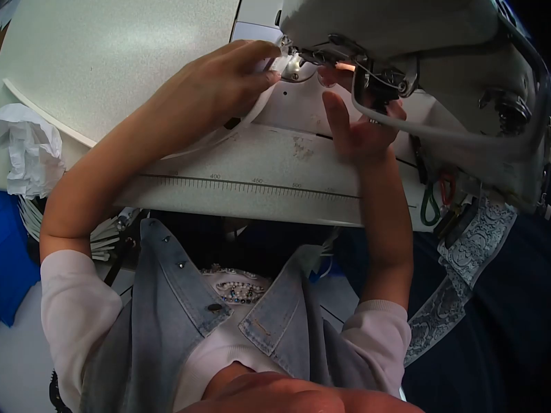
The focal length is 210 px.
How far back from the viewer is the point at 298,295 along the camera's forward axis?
272 mm

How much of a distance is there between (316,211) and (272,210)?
0.06m

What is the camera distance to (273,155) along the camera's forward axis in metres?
0.24

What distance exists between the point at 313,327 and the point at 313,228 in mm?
305

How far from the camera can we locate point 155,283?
0.810 feet

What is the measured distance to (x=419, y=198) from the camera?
12.78 inches

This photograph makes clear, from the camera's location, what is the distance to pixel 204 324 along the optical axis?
0.20 m

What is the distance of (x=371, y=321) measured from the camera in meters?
0.22

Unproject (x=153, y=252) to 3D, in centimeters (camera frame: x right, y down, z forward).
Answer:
(-20.5, 7.9, 30.9)

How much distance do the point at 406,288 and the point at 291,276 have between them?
18.7 centimetres

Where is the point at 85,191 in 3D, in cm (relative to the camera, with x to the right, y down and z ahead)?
(-19.3, -1.6, 15.0)

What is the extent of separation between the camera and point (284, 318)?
22.1cm

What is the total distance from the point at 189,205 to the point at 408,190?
1.140 feet

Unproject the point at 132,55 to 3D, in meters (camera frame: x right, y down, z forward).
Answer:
(-0.153, -0.170, 0.149)

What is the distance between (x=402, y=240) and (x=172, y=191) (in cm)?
30.8

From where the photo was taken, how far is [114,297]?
0.577 ft

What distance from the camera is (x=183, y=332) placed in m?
0.18
